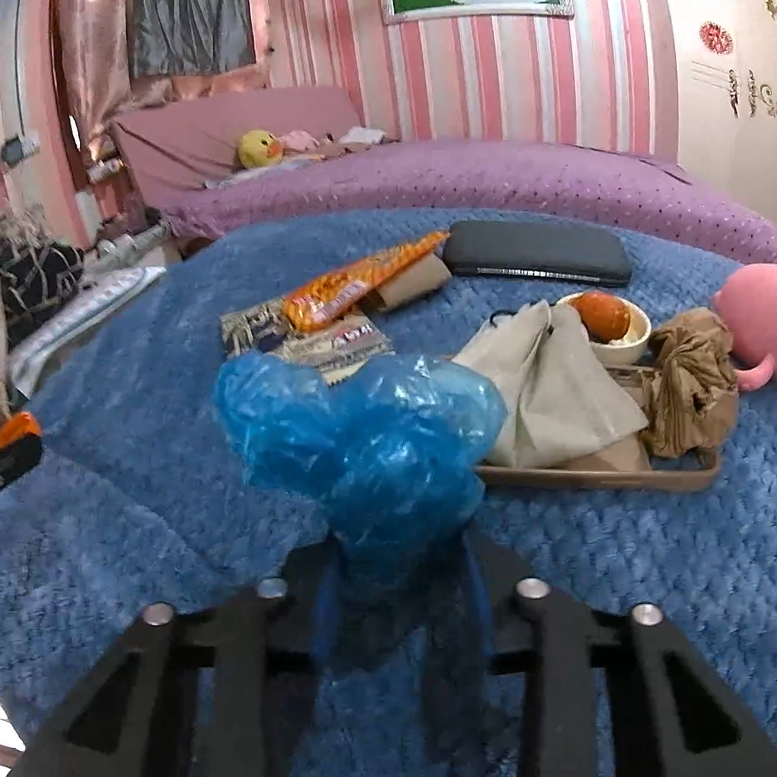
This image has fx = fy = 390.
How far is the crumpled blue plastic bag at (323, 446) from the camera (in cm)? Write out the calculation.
True size ~ 7.3 cm
Edges: (216, 416), (483, 493)
Size in the image = sqrt((483 - 216)**2 + (493 - 416)**2) = 278 px
Distance from the camera = focal length * true size / size in the image = 390 * 7.3 / 278 = 10.2 cm
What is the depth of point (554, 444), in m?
0.140
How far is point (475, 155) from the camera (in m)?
1.113
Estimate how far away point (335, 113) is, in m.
2.128
